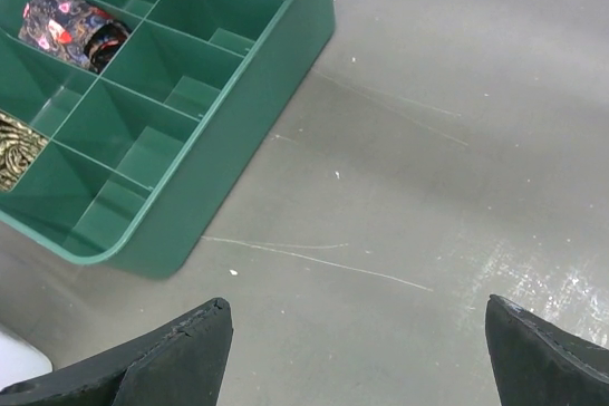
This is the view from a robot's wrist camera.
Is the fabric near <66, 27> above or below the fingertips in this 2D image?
The fabric near <66, 27> appears above the fingertips in the 2D image.

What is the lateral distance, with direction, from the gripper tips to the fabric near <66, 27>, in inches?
For the fabric near <66, 27>: 9.2 inches to the left.

